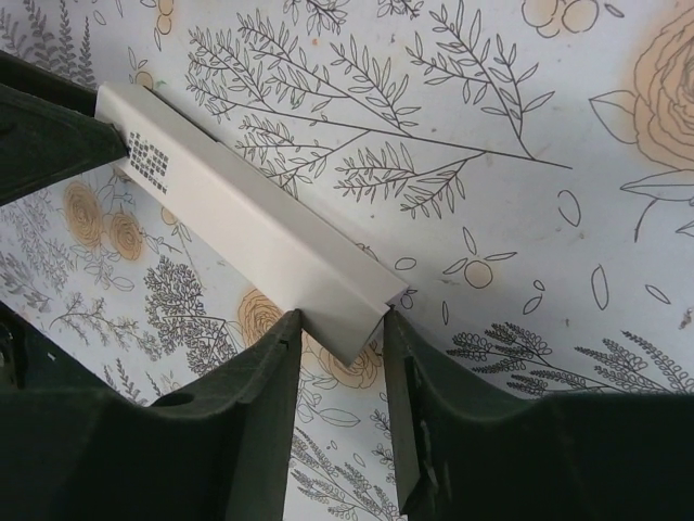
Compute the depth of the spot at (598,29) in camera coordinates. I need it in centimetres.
approximately 10.7 cm

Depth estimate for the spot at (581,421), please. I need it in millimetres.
approximately 33 mm

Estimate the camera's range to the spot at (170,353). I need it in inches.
approximately 9.4 in

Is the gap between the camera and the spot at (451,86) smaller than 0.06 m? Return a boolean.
false

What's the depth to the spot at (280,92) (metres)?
approximately 0.160 m

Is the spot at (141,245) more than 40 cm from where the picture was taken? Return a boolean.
false

